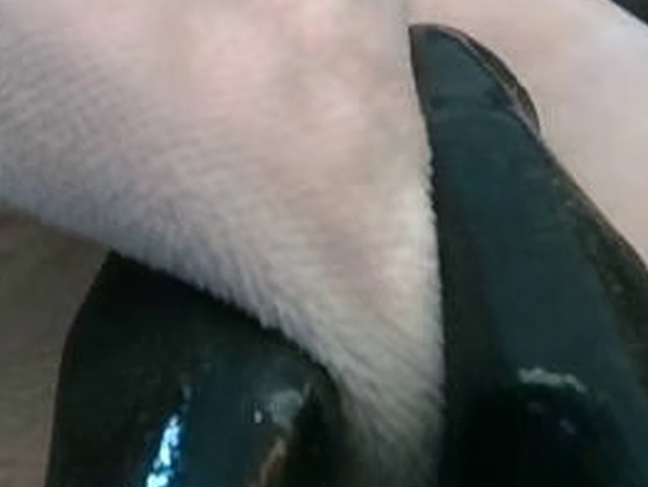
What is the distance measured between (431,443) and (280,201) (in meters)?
0.02

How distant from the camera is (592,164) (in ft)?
0.31

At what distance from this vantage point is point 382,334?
0.06 m

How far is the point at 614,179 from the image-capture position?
0.10m

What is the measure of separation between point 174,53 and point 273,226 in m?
0.01

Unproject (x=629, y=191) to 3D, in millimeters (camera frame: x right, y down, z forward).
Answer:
(28, -5, 95)

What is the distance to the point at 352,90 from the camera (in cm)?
6.4

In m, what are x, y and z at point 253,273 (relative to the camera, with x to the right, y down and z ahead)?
(-0.004, 0.002, 0.056)

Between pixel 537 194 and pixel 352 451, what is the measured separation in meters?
0.02

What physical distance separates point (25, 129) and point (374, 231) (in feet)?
0.07

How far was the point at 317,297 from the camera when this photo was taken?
5.7 cm

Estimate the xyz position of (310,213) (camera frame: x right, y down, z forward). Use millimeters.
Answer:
(-1, -2, 58)

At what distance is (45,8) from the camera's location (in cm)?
5.8

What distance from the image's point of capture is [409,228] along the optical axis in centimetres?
6.0

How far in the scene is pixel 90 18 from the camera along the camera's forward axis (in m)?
0.06

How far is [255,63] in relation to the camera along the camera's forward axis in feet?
0.20
